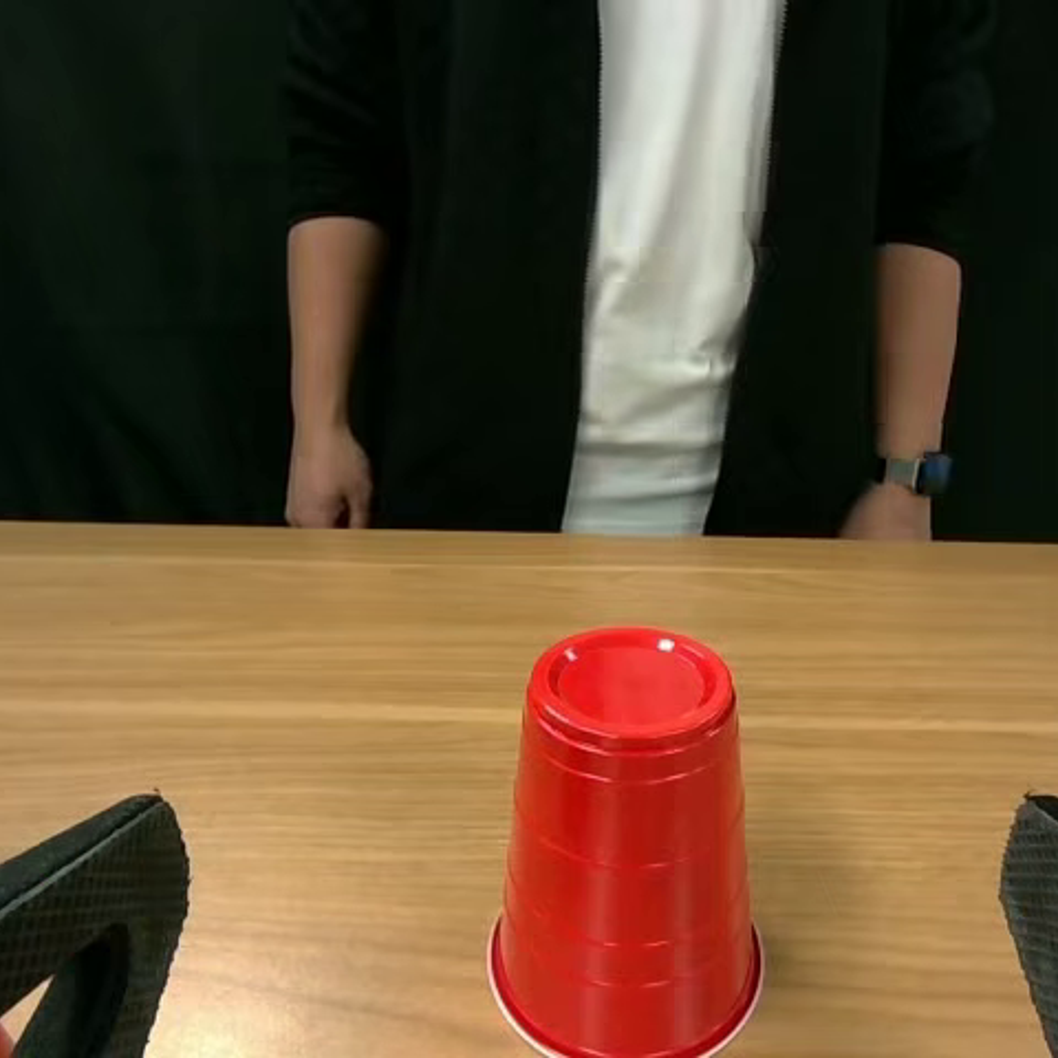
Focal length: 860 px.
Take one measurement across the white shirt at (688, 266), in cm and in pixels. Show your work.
Actual size ~ 11.5 cm
Opposite edges: (591, 260), (752, 271)
Size in the image = sqrt((752 - 591)**2 + (271 - 260)**2) = 161 px
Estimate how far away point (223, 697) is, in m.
0.450
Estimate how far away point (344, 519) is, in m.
0.698
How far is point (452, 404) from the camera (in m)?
0.645
